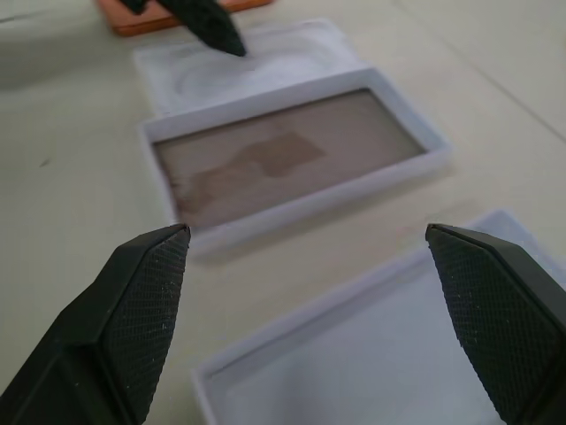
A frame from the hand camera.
the spot at pixel column 441, row 142 depth (from camera): 24.1 cm
the spot at pixel column 293, row 377 vs the spot at pixel column 307, row 140 farther: the spot at pixel column 307, row 140
measured depth of the spot at pixel column 108, row 299: 6.1 cm
range the box @ column 293, row 155 to the spot at pixel column 532, row 398: 19.7 cm
